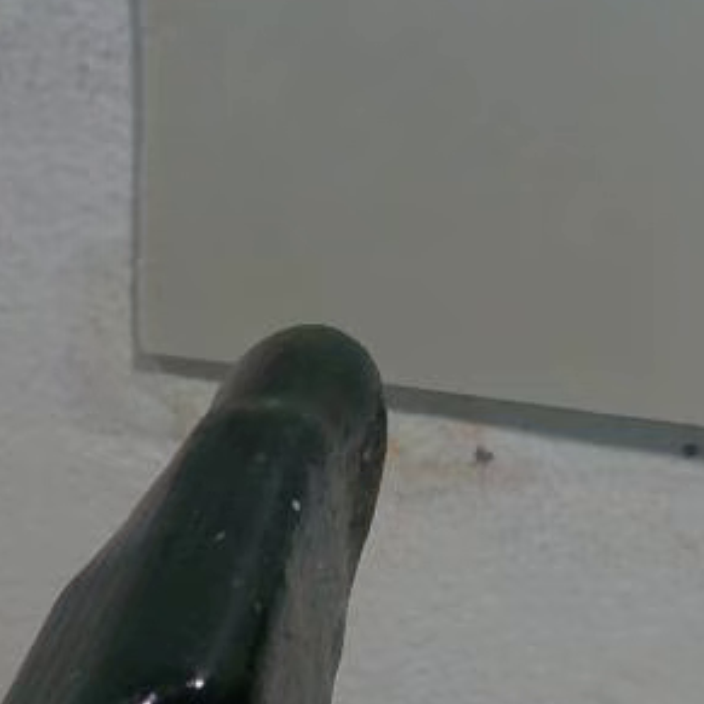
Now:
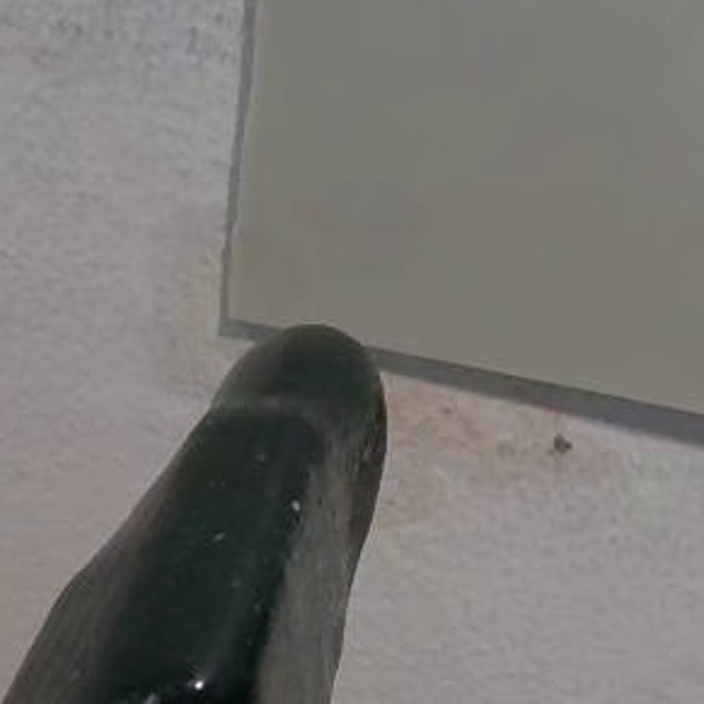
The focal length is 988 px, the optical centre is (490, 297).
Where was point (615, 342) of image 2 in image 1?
[526, 349]
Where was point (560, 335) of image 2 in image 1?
[470, 346]
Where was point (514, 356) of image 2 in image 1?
[427, 371]
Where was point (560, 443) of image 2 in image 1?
[481, 454]
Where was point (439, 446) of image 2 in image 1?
hidden
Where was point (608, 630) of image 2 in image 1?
[546, 638]
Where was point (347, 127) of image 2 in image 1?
[243, 153]
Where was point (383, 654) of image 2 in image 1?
hidden
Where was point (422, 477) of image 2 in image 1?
hidden
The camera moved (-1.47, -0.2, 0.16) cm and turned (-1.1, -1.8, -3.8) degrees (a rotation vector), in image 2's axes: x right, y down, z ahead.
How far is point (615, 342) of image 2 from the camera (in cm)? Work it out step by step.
Match in image 1: (526, 349)
Lens distortion: small
With the camera's turn undone = (526, 349) rotated by (1.1, 1.8, 3.8) degrees = (554, 333)
Parallax in x = 554 - 615 = -61 px
Pixels from centre = 554 - 490 = 64 px
Depth = (focal length · move right - pixels from centre · move ahead) / parallax = (988 · (-1.47) - 64 · 0.16) / (-61) = (-1452.36 - 10.24) / (-61) = -1462.6 / (-61) = 24.0 cm
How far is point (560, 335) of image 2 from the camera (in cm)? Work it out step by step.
Match in image 1: (470, 346)
Lens distortion: small
With the camera's turn undone = (470, 346) rotated by (1.1, 1.8, 3.8) degrees = (498, 327)
Parallax in x = 498 - 560 = -62 px
Pixels from centre = 498 - 490 = 8 px
Depth = (focal length · move right - pixels from centre · move ahead) / parallax = (988 · (-1.47) - 8 · 0.16) / (-62) = (-1452.36 - 1.28) / (-62) = -1453.64 / (-62) = 23.4 cm
